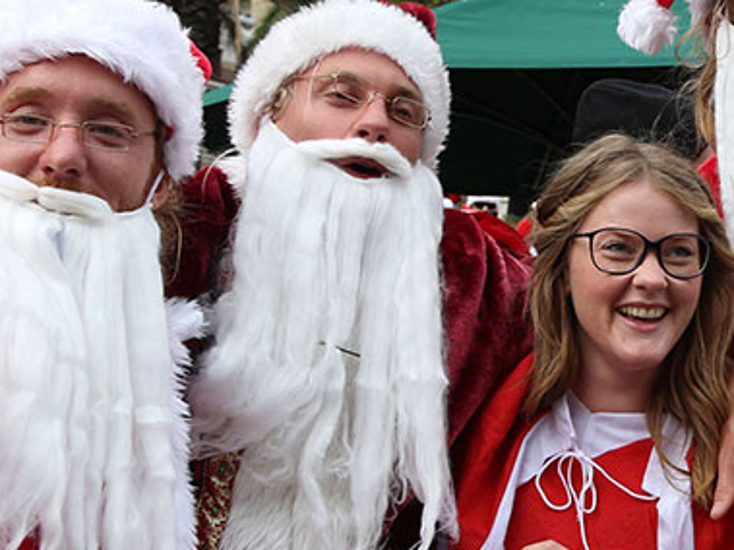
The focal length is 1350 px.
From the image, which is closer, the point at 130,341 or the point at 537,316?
the point at 130,341

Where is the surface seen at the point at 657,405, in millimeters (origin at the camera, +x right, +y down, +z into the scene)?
(540, 243, 2498)

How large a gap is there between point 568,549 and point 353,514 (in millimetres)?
408

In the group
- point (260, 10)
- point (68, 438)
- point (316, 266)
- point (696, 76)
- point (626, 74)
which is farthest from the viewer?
point (260, 10)

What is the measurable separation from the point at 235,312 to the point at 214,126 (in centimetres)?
526

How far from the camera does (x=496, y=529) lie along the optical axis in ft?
8.02

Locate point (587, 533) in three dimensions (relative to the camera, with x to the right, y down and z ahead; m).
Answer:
(0.40, 0.47, 2.43)

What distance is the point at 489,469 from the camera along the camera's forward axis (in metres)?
2.50

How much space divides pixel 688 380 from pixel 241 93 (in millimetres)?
1093

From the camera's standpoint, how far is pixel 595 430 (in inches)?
99.0

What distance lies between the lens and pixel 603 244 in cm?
246

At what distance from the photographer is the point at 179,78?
221 cm

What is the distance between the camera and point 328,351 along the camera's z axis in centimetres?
235

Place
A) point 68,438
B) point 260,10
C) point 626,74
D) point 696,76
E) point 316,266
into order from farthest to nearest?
1. point 260,10
2. point 626,74
3. point 696,76
4. point 316,266
5. point 68,438

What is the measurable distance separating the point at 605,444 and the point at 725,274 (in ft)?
1.26

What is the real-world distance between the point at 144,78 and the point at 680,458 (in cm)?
115

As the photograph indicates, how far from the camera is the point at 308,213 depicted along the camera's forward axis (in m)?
2.42

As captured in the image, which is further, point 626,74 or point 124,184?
point 626,74

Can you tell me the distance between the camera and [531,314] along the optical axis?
2.66m

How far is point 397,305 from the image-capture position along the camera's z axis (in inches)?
95.9

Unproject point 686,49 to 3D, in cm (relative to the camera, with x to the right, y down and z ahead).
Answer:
(67, -47, 285)

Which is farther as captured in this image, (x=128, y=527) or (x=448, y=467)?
(x=448, y=467)

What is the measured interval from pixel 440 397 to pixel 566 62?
13.6 ft
